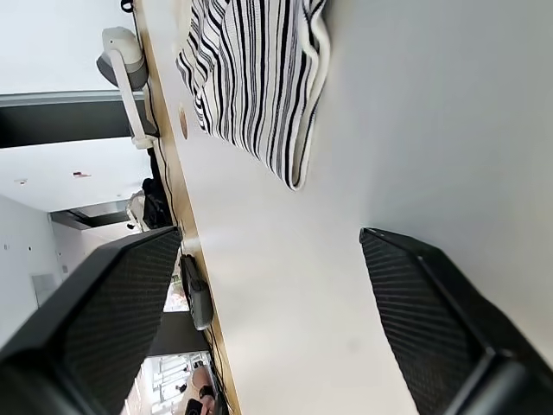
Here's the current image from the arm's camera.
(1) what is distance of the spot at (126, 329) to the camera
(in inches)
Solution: 2.6
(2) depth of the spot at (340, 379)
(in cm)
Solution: 14.3
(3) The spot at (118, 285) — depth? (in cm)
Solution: 6.3
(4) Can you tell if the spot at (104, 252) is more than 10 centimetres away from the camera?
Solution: No.
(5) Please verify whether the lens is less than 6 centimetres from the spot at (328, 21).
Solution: No.
